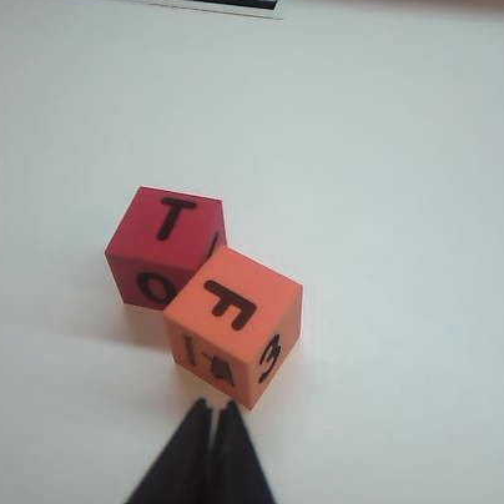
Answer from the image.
Is it at most 10 cm in a straight line from the gripper's fingertips to the red-pink cube seen at <161, 246>?
Answer: no
If the robot picked up the red-pink cube seen at <161, 246>, which way would it have to carry it in the image to reach the orange cube seen at <233, 327>, down or up?
Answer: down
